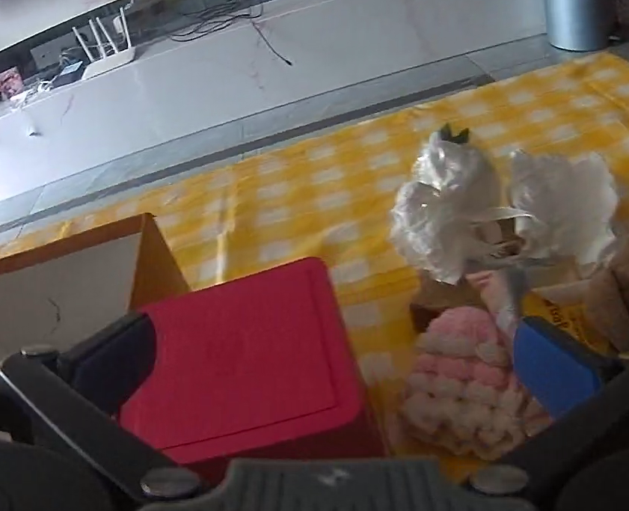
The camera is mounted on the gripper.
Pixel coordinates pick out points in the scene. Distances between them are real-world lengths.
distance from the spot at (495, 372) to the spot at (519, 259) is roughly 3.9 inches
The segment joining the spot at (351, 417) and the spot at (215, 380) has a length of 2.8 inches.
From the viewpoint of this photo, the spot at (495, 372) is 12.3 inches away.
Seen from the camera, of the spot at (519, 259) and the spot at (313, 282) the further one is the spot at (519, 259).
